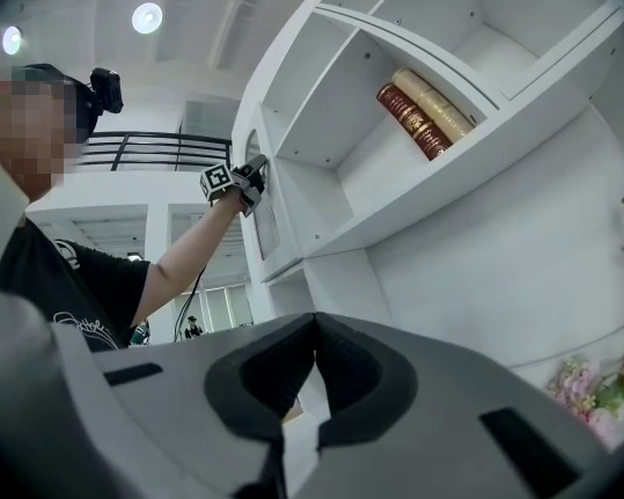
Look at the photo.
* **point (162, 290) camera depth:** 0.319 metres.
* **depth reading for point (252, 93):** 1.398 metres.
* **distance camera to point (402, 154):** 0.390 metres.
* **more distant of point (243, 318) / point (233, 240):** Point (243, 318).
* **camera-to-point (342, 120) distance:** 0.396 metres.
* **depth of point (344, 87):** 0.301 metres.
